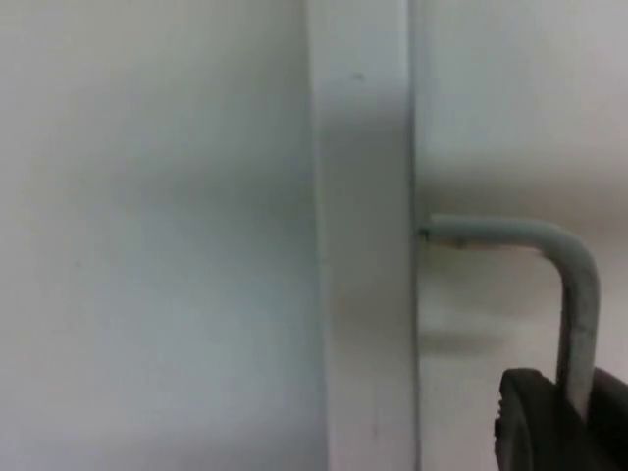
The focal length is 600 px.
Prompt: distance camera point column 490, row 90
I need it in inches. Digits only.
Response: 5.5

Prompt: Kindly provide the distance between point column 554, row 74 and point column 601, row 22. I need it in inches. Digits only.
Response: 0.5

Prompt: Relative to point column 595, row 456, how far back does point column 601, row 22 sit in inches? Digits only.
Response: 1.8

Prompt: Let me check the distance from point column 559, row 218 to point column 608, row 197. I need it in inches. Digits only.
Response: 0.4

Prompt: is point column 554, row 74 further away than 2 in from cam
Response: Yes.

